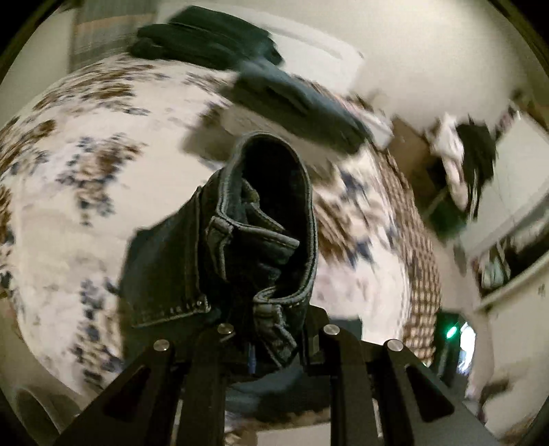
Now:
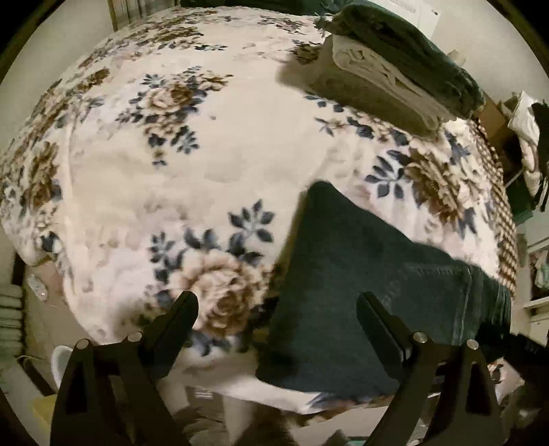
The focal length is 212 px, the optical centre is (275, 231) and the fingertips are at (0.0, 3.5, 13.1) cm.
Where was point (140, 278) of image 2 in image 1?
[74, 315]
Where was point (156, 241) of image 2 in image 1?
[84, 286]
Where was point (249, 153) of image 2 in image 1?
[150, 218]
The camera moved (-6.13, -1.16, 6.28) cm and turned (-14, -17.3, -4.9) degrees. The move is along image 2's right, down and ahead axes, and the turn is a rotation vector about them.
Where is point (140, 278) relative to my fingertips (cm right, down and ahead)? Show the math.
Match in image 1: (74, 315)
Lens distortion: too large to triangulate
Depth ≈ 19.0 cm
Right of the camera ≈ -14.5 cm
Down from the camera ≈ 5.0 cm
From the fingertips = (right, down, depth) − fingertips = (-14.5, 5.0, 19.0) − (0.0, 3.5, 13.1) = (-14.5, 1.5, 5.9) cm
Between the fingers? no
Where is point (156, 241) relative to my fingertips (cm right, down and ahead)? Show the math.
Match in image 1: (84, 286)
Lens distortion: too large to triangulate
Depth ≈ 20.6 cm
Right of the camera ≈ -13.1 cm
Down from the camera ≈ 1.1 cm
From the fingertips = (right, down, depth) − fingertips = (-13.1, 1.1, 20.6) − (0.0, 3.5, 13.1) = (-13.1, -2.4, 7.5) cm
Between the fingers? no
